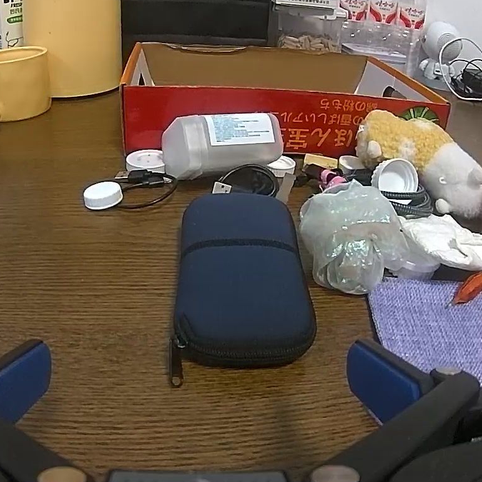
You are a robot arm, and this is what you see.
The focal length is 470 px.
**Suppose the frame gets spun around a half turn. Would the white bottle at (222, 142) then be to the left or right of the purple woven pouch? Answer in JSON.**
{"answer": "right"}

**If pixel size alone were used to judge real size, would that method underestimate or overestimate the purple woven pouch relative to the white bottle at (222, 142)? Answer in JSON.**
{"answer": "overestimate"}

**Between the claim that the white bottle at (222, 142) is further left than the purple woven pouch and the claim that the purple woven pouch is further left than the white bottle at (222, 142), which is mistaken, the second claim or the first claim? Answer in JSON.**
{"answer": "the second claim"}

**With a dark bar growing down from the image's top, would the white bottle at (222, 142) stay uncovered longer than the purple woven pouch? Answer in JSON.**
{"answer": "no"}

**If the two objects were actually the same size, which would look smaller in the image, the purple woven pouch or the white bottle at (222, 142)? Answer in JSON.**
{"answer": "the white bottle"}

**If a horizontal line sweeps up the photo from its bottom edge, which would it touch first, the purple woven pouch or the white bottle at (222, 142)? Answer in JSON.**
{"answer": "the purple woven pouch"}

